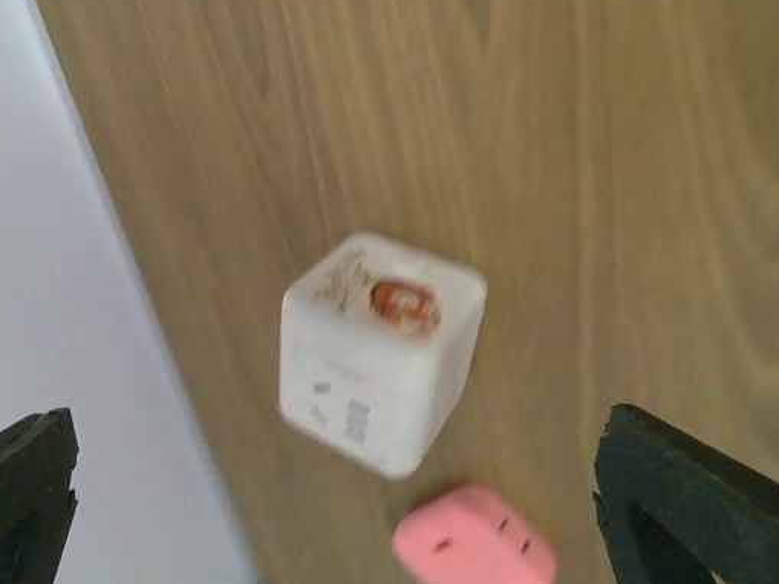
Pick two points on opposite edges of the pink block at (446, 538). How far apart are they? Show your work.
Physical size: about 7.0 cm
Endpoints: (394, 538), (542, 538)
Apparent size = 542 - 394 = 148 px
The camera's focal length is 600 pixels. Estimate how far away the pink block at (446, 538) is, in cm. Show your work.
Depth = focal length * physical size / apparent size = 600 * 7.0 / 148 = 28.4 cm
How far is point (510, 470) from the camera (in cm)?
25.1
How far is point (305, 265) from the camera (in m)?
0.265
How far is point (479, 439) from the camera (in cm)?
25.4
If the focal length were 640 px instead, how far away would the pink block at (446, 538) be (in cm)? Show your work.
Depth = focal length * physical size / apparent size = 640 * 7.0 / 148 = 30.3 cm
